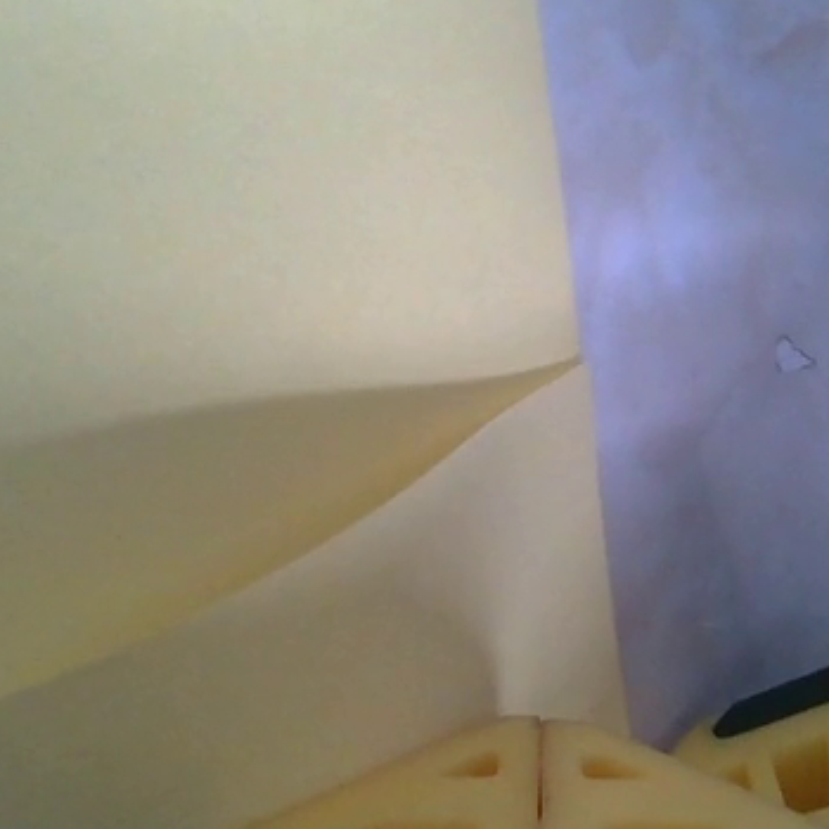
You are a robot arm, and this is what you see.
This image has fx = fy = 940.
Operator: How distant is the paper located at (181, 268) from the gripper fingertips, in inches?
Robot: 2.3 inches.
